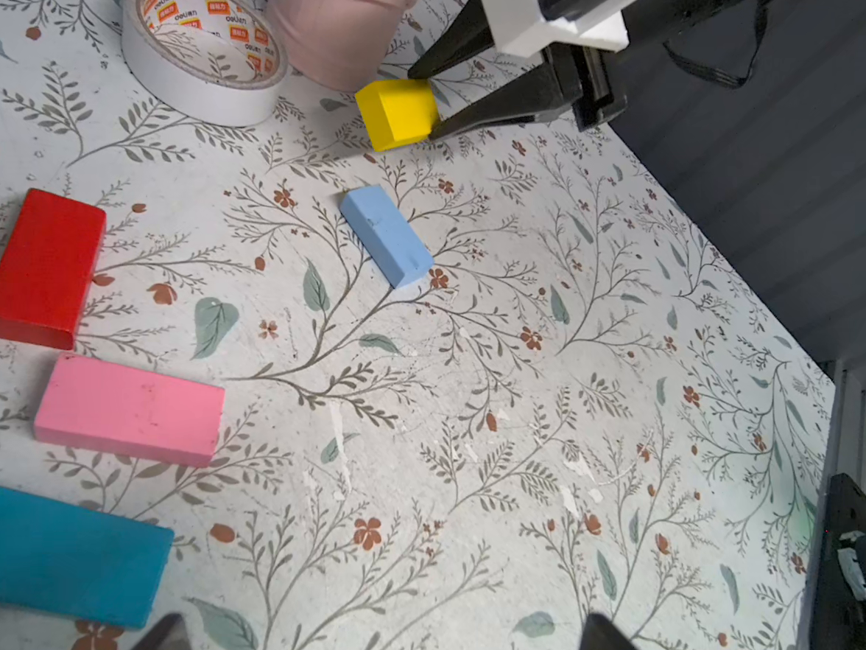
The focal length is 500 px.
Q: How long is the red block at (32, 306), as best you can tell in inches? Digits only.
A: 2.4
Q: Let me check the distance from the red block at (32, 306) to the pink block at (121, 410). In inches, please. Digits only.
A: 2.0
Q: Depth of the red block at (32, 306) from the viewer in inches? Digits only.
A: 7.3
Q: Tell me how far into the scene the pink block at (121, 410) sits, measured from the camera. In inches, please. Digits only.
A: 7.2
